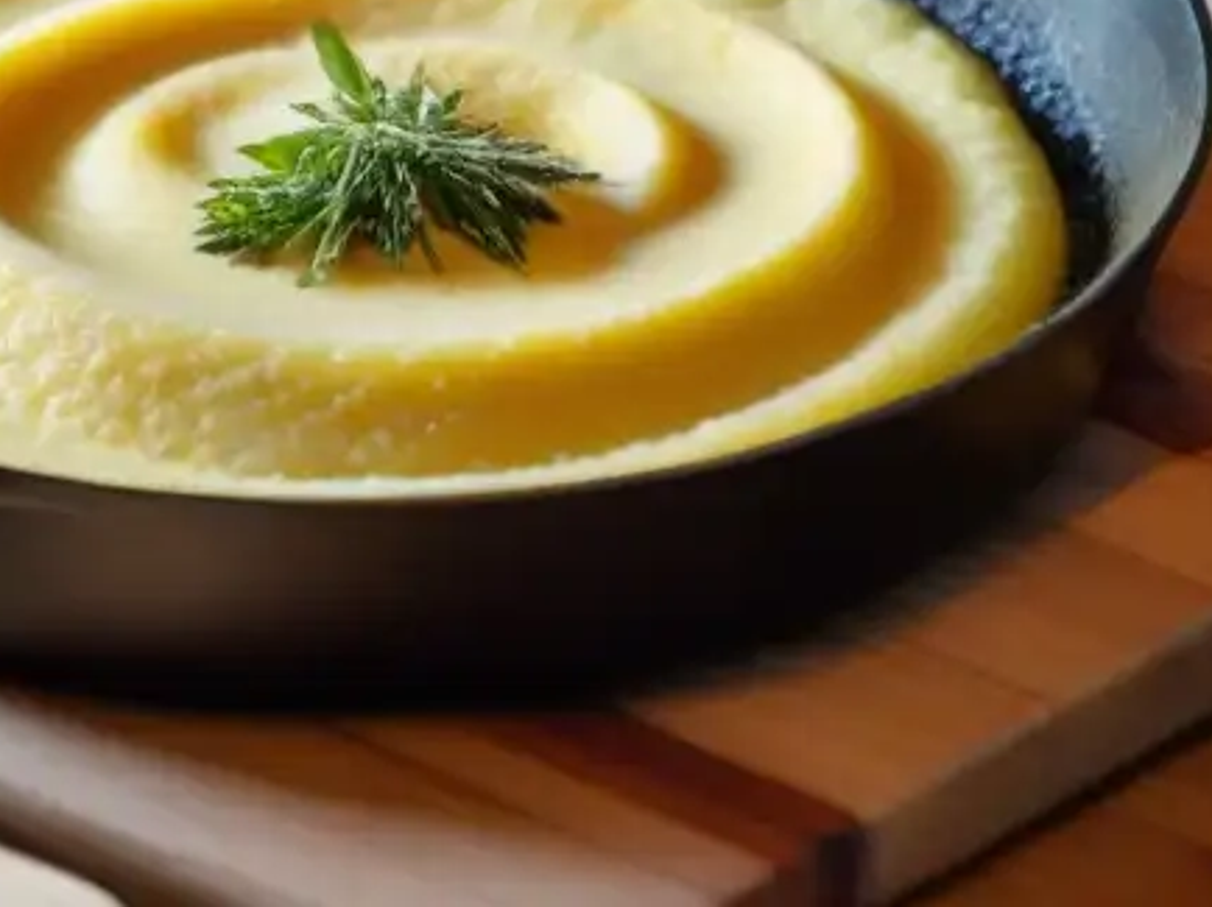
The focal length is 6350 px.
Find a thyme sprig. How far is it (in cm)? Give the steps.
Position in the image: (383, 177)
Edge pixels: (208, 188), (593, 171)
Size in pixels = √((593 - 208)² + (188 - 171)²) = 385 px
Real size ≈ 5.9 cm
Depth = focal length · real size / size in pixels = 6350 · 5.9 / 385 = 97.3 cm
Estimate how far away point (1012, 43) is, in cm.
107.0
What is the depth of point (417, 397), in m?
0.943
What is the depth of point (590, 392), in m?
0.950
